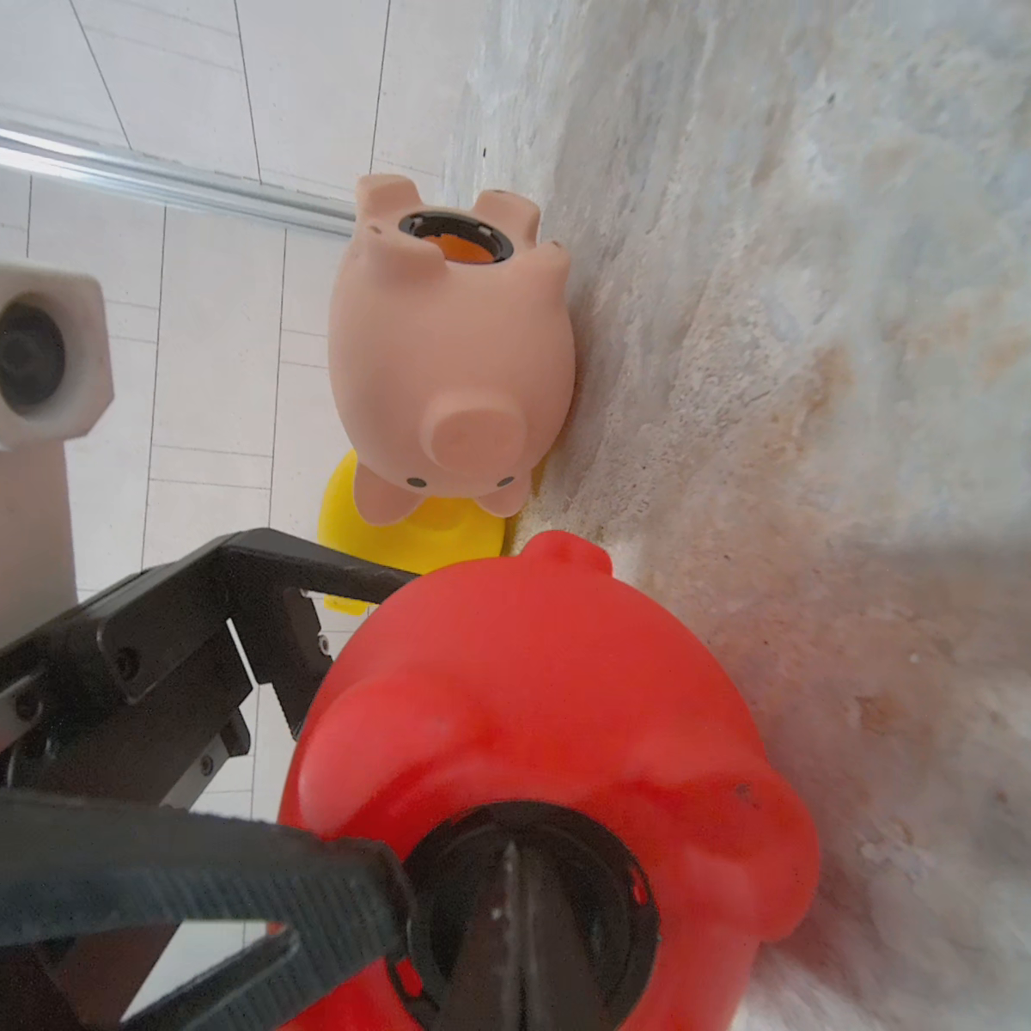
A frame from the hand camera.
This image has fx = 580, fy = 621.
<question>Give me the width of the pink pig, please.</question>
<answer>It's about 0.092 meters across.</answer>
